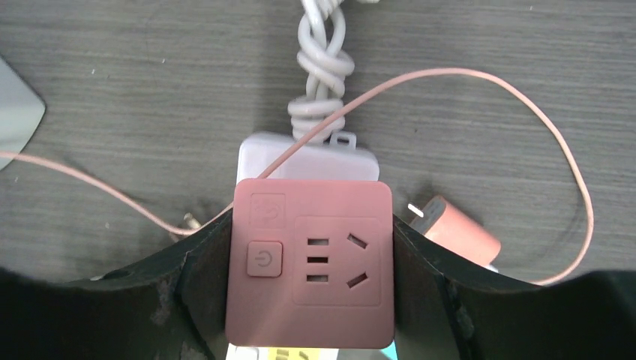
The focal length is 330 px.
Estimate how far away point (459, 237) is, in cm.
18.8
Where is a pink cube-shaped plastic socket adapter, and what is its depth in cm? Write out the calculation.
Location: (310, 281)
Opposite edges: (229, 262), (392, 265)
Size in the image = √((392 − 229)² + (265 − 262)²) = 163 px
True size ≈ 5.8 cm
Depth = focal length × true size ÷ size in the image = 330 × 5.8 ÷ 163 = 11.7 cm
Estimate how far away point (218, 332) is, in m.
0.109
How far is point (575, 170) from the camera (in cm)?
19.6
